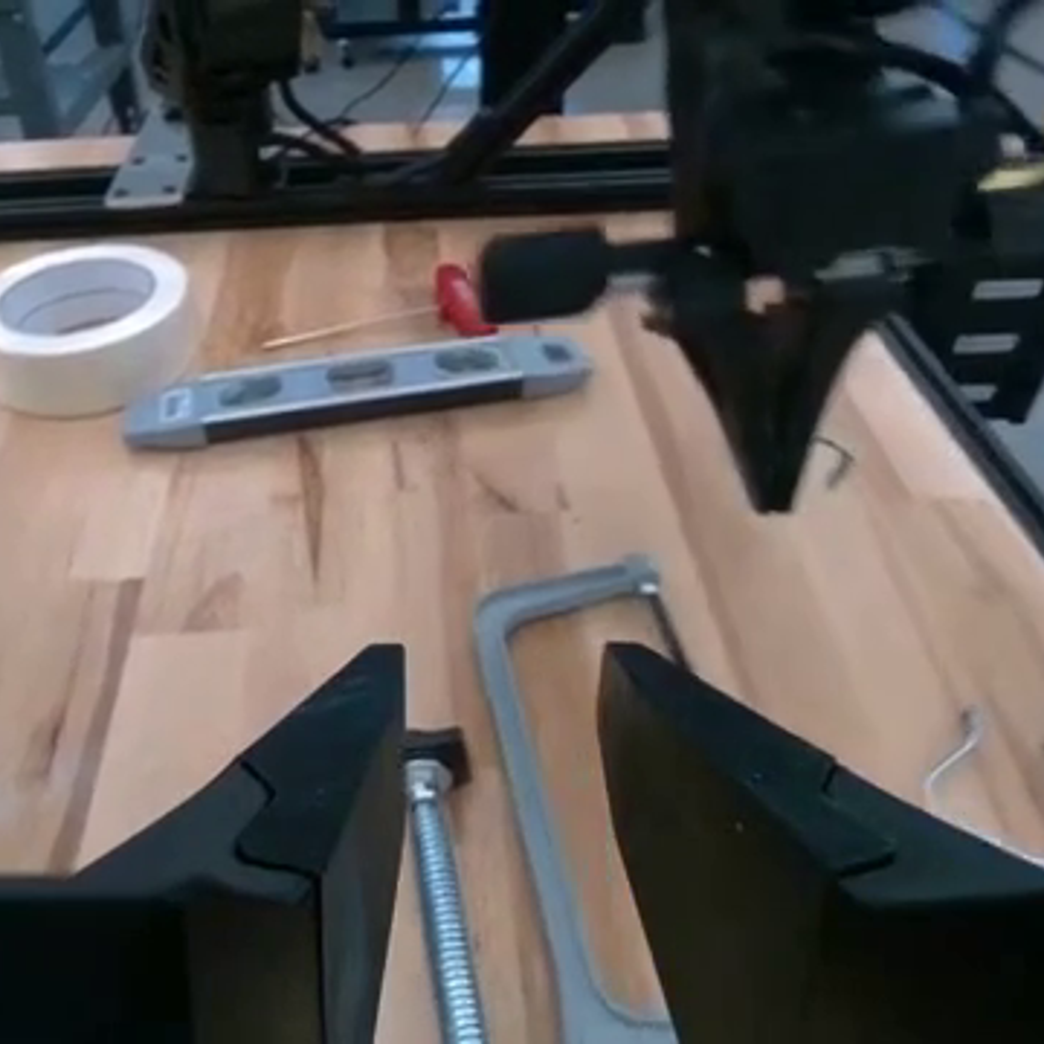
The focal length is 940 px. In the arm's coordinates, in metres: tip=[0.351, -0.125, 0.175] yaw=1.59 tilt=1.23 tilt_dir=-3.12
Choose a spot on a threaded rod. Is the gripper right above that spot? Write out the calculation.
Threaded rod: at (436, 868)
Spot straight below the gripper: below the picture
Error right in the picture ≈ -0.011 m
Error up in the picture ≈ 0.073 m
Picture right, in the arm's axes = (cos(yaw), sin(yaw)) = (cos(1.59), sin(1.59)) = (-0.019, 1.000)
Picture up, in the arm's axes = (-sin(yaw), cos(yaw)) = (-1.000, -0.019)
Move = error right × picture right + error up × picture up = -0.011 × (-0.019, 1.000) + 0.073 × (-1.000, -0.019) = (-0.073, -0.012) m
Target = tip + move = (0.351, -0.125) + (-0.073, -0.012) = (0.278, -0.137) m
Distance to move = √((-0.073)² + (-0.012)²) = 0.074 m
Lined up (within 0.02 m)? 0.074 ≥ 0.02, so no
